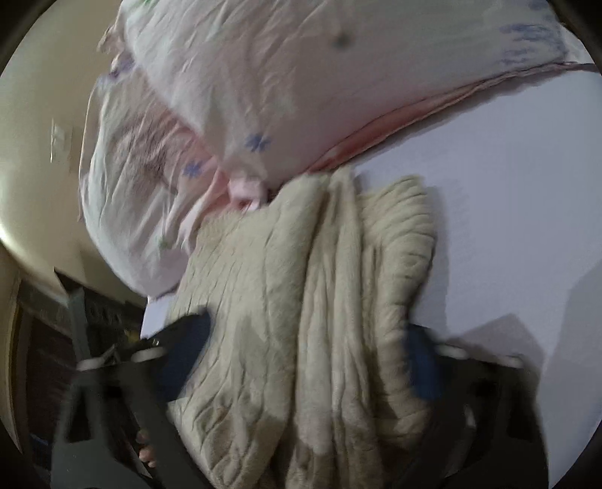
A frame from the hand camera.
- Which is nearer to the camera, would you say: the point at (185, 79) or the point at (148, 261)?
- The point at (185, 79).
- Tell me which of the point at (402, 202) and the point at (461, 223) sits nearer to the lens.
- The point at (461, 223).
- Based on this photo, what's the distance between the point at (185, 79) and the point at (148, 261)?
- Roughly 287 millimetres.
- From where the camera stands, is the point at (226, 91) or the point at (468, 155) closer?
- The point at (468, 155).
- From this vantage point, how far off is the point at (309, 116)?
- Roughly 159 millimetres.
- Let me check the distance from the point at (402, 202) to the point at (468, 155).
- Roughly 61 millimetres.
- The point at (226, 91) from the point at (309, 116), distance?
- Roughly 75 millimetres.
